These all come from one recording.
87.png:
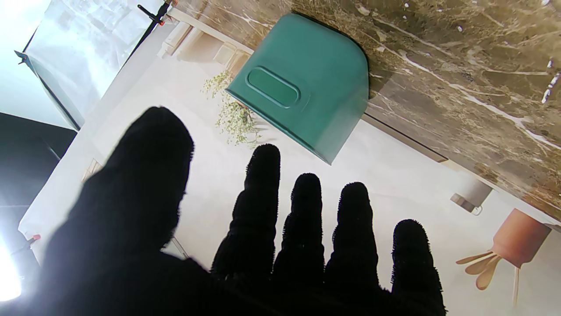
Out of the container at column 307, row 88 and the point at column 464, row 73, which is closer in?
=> the point at column 464, row 73
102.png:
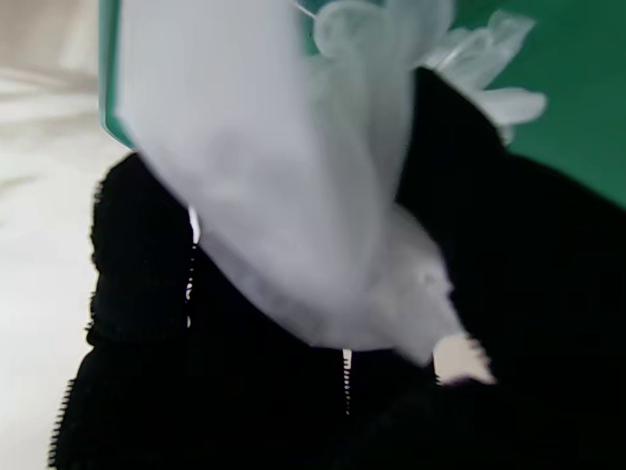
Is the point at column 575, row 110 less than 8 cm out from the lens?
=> no
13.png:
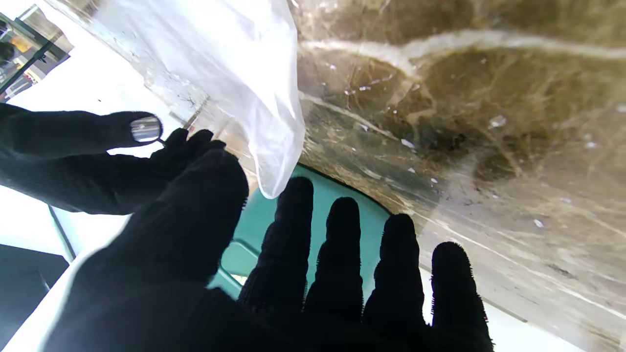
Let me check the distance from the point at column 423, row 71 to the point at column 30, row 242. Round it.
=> approximately 371 cm
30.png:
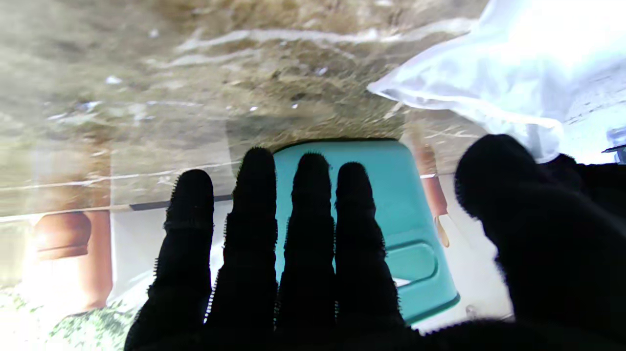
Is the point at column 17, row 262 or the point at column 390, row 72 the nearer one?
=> the point at column 390, row 72
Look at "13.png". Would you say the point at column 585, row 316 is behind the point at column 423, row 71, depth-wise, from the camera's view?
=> yes
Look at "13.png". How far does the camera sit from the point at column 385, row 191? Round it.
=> approximately 21 cm
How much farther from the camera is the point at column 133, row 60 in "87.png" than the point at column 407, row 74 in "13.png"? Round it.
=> 95 cm
